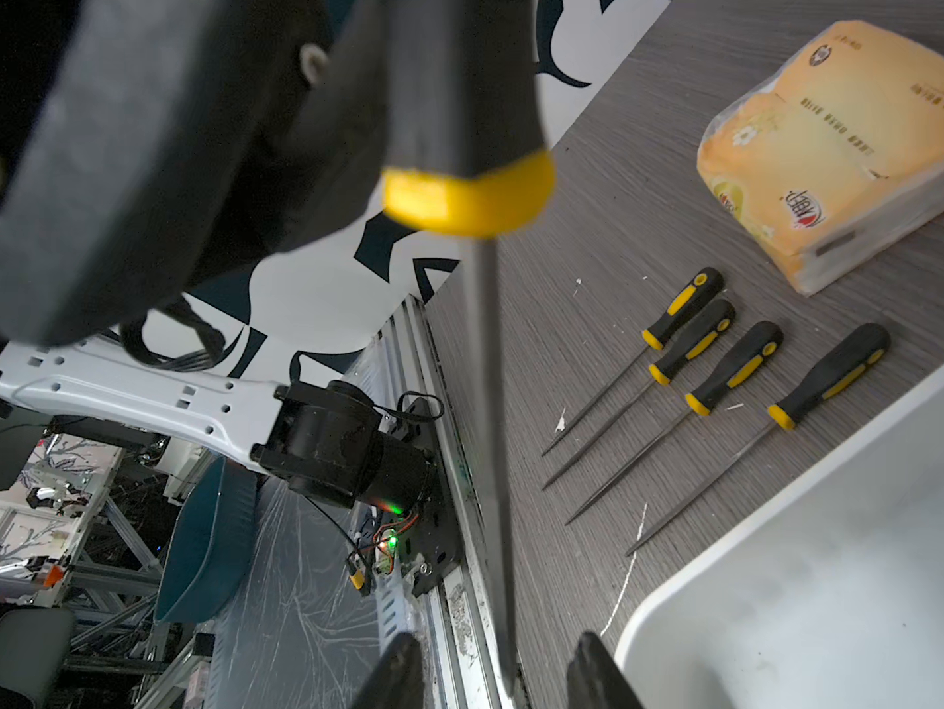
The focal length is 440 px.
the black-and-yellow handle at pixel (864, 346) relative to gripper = right: 171 mm, up: 14 mm and forward: 138 mm
